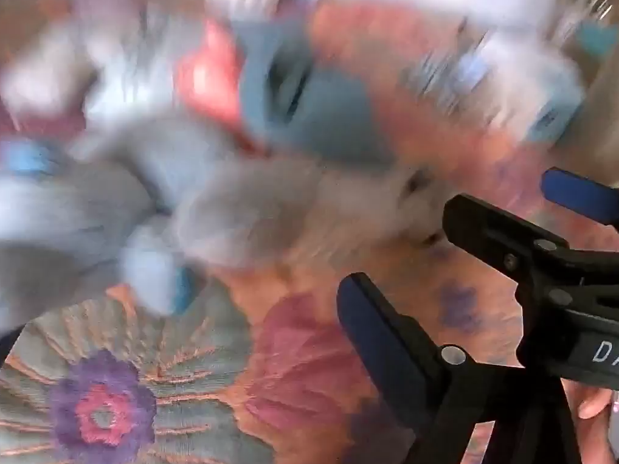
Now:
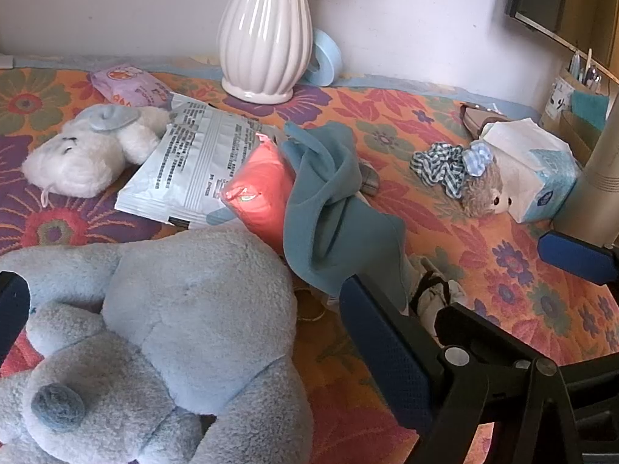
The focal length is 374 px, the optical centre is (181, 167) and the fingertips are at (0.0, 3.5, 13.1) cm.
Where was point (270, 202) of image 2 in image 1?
[222, 79]
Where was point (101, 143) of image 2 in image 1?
[68, 54]
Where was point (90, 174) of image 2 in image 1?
[58, 84]
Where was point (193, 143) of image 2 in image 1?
[160, 46]
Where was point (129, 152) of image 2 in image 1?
[96, 61]
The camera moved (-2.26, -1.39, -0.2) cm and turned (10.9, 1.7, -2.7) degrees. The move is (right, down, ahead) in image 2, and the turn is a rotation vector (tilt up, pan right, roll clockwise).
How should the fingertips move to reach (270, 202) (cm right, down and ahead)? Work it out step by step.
Match in image 1: (222, 79)
Lens distortion: small
Corrected for the turn = (222, 79) rotated by (-10.9, -1.7, 2.7) degrees = (212, 154)
Parallax in x = 212 - 270 = -58 px
Pixels from centre = 212 - 181 = 31 px
Depth = (focal length * move right - pixels from centre * move ahead) / parallax = (374 * (-2.26) - 31 * (-0.2)) / (-58) = (-845.24 - (-6.2)) / (-58) = -839.04 / (-58) = 14.5 cm
Right of the camera: about 3.6 cm
Down from the camera: about 1.4 cm
Offset = (right, down, depth) - fingertips = (3.6, 1.4, 14.5) - (0.0, 3.5, 13.1) = (3.6, -2.1, 1.4) cm
If I closed now, would that point be between the fingertips? no
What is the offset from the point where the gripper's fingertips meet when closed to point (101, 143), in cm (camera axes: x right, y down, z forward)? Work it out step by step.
Match in image 1: (68, 54)
Lens distortion: too large to triangulate
Depth by eye: about 20.3 cm
Right of the camera = (x - centre x) * depth / focal length = (101 - 181) * 20.3 / 374 = -4.3 cm
Down from the camera = (y - centre y) * depth / focal length = (143 - 167) * 20.3 / 374 = -1.3 cm
Offset = (right, down, depth) - fingertips = (-4.3, -1.3, 20.3) - (0.0, 3.5, 13.1) = (-4.3, -4.8, 7.2) cm
If I closed now, would that point be between the fingertips? no
